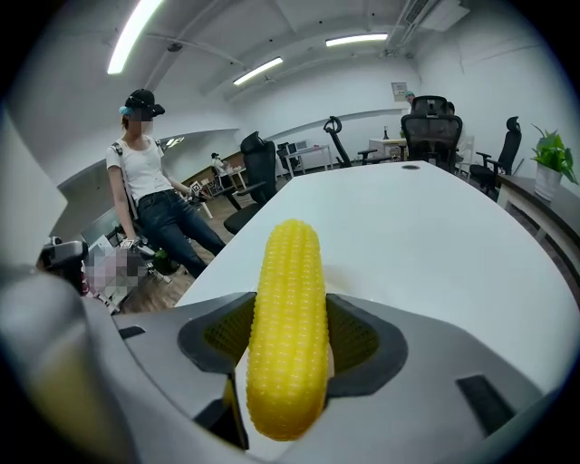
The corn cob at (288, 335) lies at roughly 0.07m from the camera.
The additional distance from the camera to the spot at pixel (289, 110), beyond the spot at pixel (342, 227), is 3.22m.
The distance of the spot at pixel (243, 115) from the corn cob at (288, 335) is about 5.77m.
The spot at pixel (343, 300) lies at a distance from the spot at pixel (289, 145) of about 3.74m.
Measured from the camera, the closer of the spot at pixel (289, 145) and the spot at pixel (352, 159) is the spot at pixel (289, 145).
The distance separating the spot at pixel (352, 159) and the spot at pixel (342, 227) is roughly 4.44m.
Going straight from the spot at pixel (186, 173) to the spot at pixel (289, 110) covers 4.44m.
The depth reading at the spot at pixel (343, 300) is 0.08m.
